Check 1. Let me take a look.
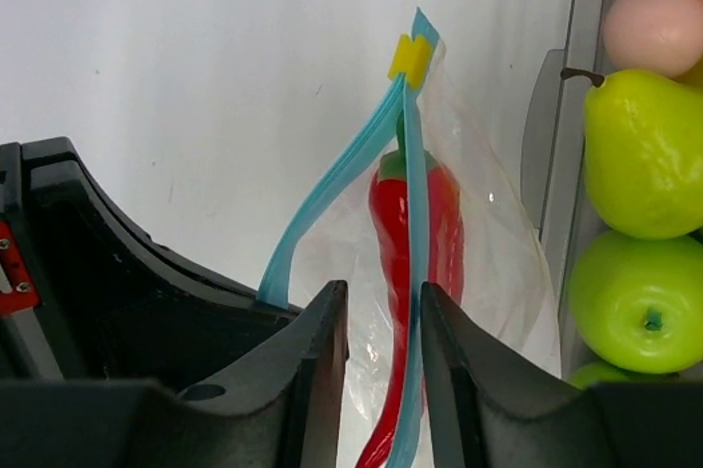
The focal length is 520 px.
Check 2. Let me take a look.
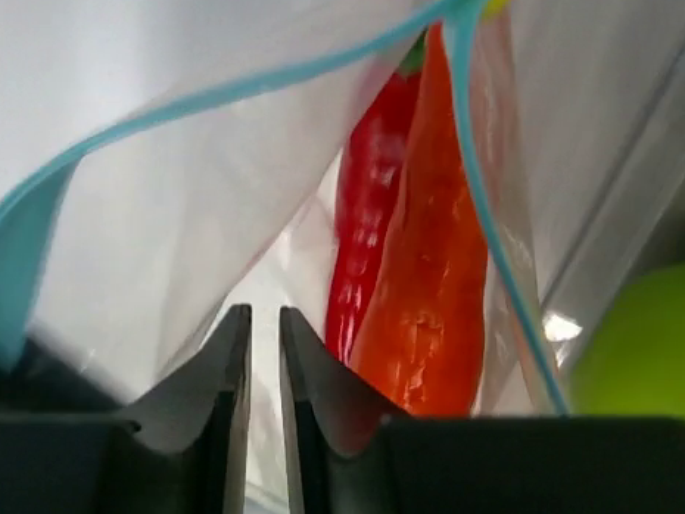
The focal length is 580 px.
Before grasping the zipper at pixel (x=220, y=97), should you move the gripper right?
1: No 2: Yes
1
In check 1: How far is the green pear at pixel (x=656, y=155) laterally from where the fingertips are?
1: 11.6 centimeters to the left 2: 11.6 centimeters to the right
2
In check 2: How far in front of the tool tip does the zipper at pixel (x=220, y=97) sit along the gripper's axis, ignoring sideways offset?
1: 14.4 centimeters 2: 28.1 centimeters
1
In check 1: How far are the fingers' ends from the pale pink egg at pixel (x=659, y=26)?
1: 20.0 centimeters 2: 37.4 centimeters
1
